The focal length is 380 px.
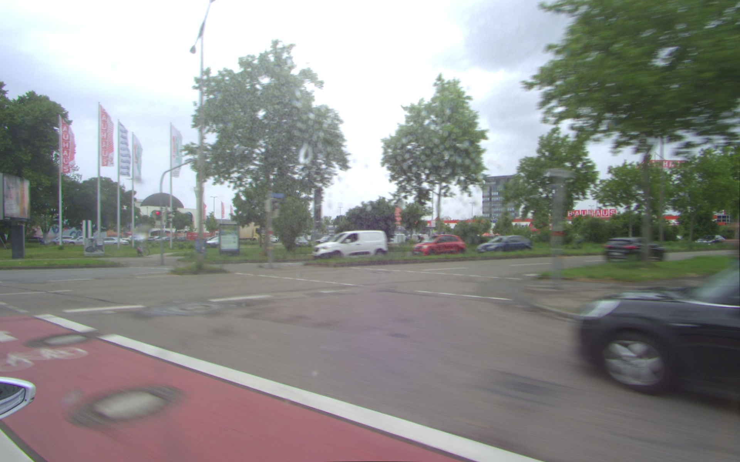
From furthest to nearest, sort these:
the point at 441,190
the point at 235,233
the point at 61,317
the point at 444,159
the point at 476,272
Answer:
the point at 441,190
the point at 444,159
the point at 235,233
the point at 476,272
the point at 61,317

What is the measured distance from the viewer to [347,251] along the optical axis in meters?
21.5

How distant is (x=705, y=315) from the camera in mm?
3374

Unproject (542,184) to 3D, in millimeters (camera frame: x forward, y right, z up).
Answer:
(38908, 17675, 5274)

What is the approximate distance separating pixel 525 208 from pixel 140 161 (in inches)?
1605

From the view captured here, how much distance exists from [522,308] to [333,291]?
5.15 m

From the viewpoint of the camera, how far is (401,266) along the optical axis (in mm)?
18669

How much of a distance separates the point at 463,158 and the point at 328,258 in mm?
14592

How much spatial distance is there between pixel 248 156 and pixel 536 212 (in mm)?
28409

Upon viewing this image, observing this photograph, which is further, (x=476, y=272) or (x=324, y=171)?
(x=324, y=171)

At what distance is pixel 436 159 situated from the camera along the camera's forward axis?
29.2 meters

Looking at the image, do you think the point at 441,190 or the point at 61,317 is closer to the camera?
the point at 61,317

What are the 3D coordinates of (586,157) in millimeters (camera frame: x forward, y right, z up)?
(38210, 21776, 7842)

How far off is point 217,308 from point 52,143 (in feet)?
163

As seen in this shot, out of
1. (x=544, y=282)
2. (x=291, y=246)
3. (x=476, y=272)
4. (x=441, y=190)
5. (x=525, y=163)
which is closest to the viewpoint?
(x=544, y=282)

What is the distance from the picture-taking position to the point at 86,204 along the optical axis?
4660 cm

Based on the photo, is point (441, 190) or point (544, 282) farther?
point (441, 190)

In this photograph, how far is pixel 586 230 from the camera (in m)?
54.9

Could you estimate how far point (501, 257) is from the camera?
23146 millimetres

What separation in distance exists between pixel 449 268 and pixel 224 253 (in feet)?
54.4

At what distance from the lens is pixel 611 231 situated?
188 ft

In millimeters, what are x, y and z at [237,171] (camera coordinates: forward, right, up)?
(28433, -9961, 4786)

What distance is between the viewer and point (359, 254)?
20401 millimetres
